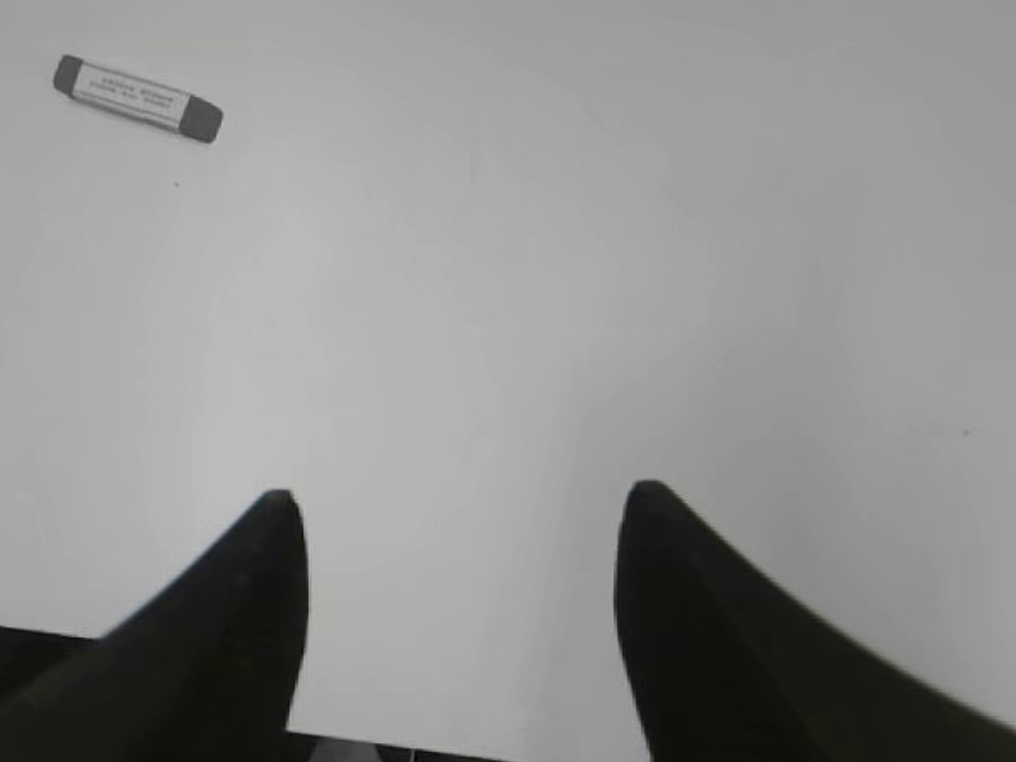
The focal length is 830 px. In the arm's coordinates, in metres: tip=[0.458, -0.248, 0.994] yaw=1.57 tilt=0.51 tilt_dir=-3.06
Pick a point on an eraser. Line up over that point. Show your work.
Eraser: pixel (108, 89)
Where the gripper would land: (481, 486)
Offset right in the image ≈ -0.146 m
Offset up in the image ≈ 0.159 m
Image right, in the arm's axes = (cos(yaw), sin(yaw)) = (cos(1.57), sin(1.57)) = (0.001, 1.000)
Image up, in the arm's axes = (-sin(yaw), cos(yaw)) = (-1.000, 0.001)
Move = offset right · image right + offset up · image up = -0.146 · (0.001, 1.000) + 0.159 · (-1.000, 0.001) = (-0.159, -0.146) m
New position = tip + move = (0.458, -0.248) + (-0.159, -0.146) = (0.299, -0.394) m
Distance to move = √((-0.159)² + (-0.146)²) = 0.216 m
Lined up before moving (within 0.02 m)? 0.216 ≥ 0.02, so no
